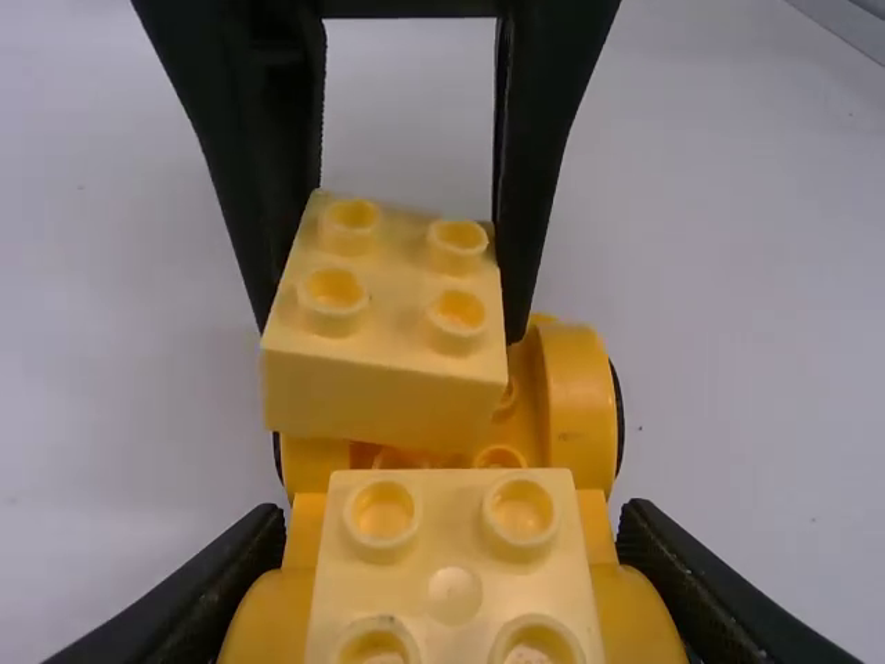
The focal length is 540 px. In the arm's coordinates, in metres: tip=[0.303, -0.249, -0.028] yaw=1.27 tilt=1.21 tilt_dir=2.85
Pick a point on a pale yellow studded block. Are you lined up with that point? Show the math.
Pale yellow studded block: pixel (385, 349)
Where the gripper would land if it went straight down: (457, 533)
Error right in the image ≈ -0.009 m
Error up in the image ≈ 0.010 m
Image right, in the arm's axes = (cos(yaw), sin(yaw)) = (cos(1.27), sin(1.27)) = (0.296, 0.955)
Image up, in the arm's axes = (-sin(yaw), cos(yaw)) = (-0.955, 0.296)
Move = error right × image right + error up × image up = -0.009 × (0.296, 0.955) + 0.010 × (-0.955, 0.296) = (-0.012, -0.006) m
Goal = tip + move = (0.303, -0.249) + (-0.012, -0.006) = (0.291, -0.255) m
Length of the move = √((-0.012)² + (-0.006)²) = 0.013 m
Lined up (within 0.02 m)? 0.013 < 0.02, so yes
